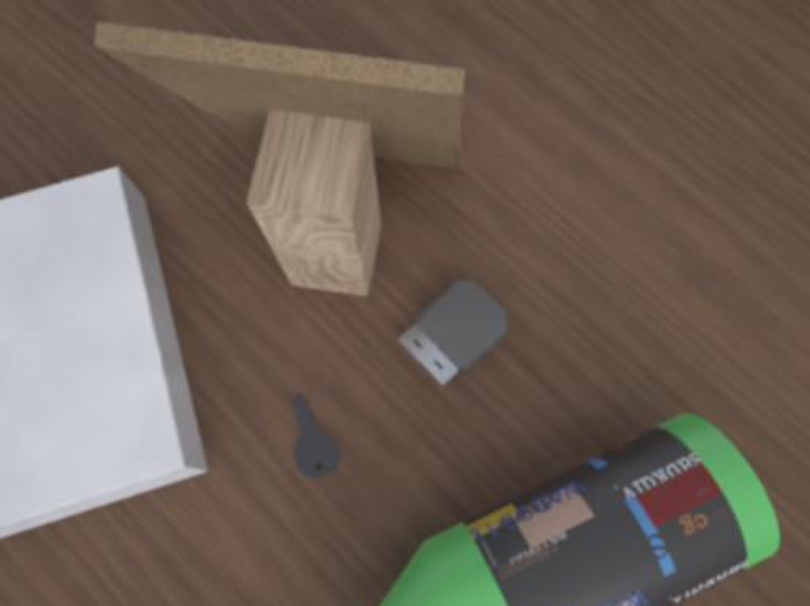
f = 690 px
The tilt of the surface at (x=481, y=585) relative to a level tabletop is 19°.
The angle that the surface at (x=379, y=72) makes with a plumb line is 69°.
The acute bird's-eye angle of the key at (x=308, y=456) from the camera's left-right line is 72°.
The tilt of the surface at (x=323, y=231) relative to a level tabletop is 90°.
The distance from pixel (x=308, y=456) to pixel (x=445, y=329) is 9.1 cm.
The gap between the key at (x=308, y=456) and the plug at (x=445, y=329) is 5.4 cm.
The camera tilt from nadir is 17°.
